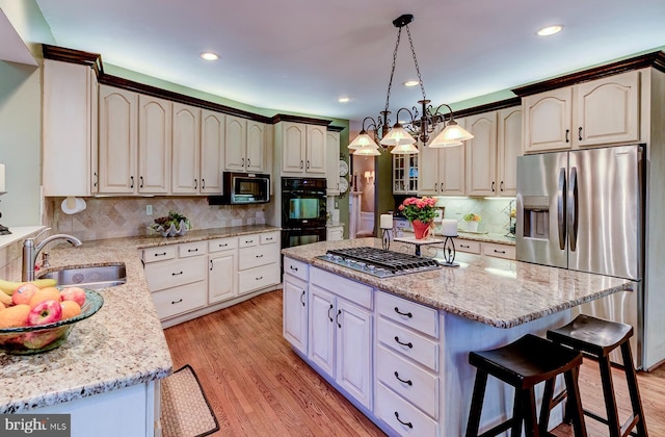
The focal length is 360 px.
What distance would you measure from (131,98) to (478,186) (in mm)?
3868

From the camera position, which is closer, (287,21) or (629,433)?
(629,433)

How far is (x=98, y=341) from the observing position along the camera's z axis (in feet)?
3.79

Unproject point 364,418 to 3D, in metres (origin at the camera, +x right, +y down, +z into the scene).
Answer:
(0.19, 1.23, 2.18)

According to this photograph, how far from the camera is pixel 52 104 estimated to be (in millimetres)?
2576

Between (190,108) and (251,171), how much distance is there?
3.68 feet

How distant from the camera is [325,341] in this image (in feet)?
8.14

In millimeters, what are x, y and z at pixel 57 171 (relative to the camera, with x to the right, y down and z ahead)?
(-2025, -348, 2623)

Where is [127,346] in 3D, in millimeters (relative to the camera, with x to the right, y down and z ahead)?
(-647, 404, 1122)

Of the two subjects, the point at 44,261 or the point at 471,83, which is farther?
the point at 471,83

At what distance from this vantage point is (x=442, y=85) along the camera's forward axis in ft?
13.7

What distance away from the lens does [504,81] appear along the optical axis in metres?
4.02

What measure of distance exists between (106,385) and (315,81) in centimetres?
370

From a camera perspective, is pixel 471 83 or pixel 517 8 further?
pixel 471 83

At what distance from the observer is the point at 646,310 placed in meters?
2.74

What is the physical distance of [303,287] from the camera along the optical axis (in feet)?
8.97

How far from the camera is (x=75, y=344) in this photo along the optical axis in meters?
1.12

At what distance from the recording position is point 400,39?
2.88 metres

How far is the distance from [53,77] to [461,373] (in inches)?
129

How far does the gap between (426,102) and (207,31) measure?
1.78m

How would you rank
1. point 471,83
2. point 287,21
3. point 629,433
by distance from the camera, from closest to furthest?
point 629,433 < point 287,21 < point 471,83

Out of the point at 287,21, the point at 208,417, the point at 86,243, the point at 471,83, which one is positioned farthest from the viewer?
the point at 471,83

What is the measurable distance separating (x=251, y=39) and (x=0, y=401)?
9.21 feet
